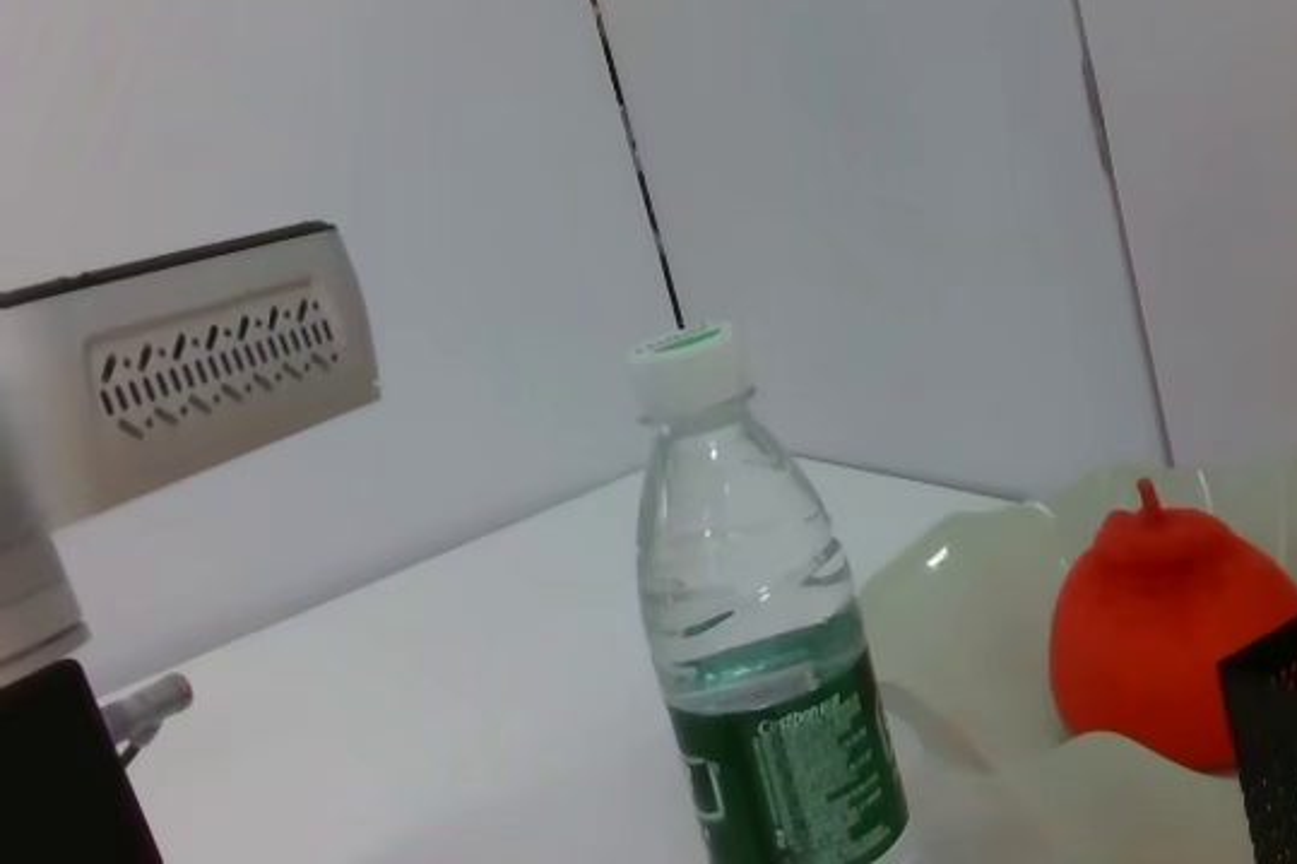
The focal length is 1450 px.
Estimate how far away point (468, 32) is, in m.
0.88
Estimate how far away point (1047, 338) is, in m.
0.67
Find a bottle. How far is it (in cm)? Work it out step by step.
Pixel: (751, 617)
Edge pixels: (648, 630), (854, 581)
Size in pixels = √((854 − 648)² + (630 − 581)²) = 212 px
Real size ≈ 5.8 cm
Depth = focal length × real size ÷ size in pixels = 1450 × 5.8 ÷ 212 = 39.7 cm
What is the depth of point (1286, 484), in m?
0.54
